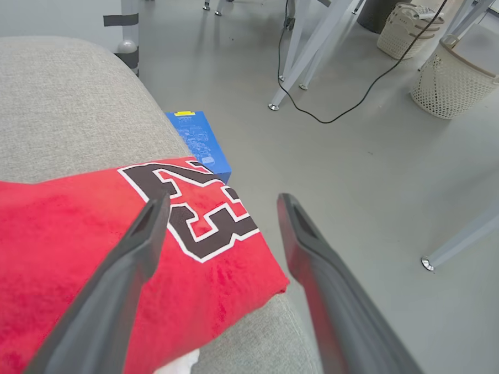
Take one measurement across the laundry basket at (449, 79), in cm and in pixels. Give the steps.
True size ≈ 29.4 cm
Edge pixels: (425, 62), (478, 101)
Apparent size = √((478 − 425)² + (101 − 62)²) = 66 px
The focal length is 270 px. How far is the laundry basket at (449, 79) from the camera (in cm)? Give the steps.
Depth = focal length × true size / apparent size = 270 × 29.4 / 66 = 120.3 cm
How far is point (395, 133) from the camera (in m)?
1.179
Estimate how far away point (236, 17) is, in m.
1.570
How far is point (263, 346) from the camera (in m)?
0.178
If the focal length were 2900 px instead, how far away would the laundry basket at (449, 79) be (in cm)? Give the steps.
Depth = focal length × true size / apparent size = 2900 × 29.4 / 66 = 1291.8 cm
